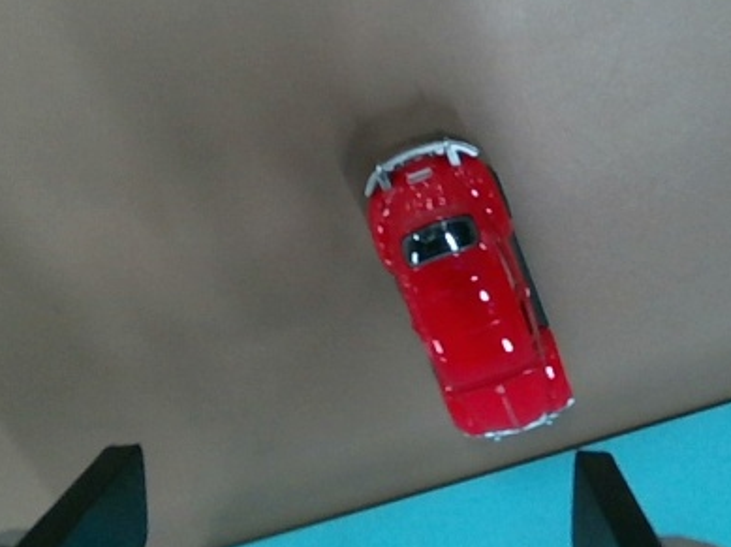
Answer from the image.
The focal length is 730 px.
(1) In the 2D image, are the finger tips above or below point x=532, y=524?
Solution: above
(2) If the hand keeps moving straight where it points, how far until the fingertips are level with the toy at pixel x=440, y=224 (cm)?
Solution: about 6.8 centimetres
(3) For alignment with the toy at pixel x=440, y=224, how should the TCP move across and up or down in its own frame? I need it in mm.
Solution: right 20 millimetres / up 46 millimetres
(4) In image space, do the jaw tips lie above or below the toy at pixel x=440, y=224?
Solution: below
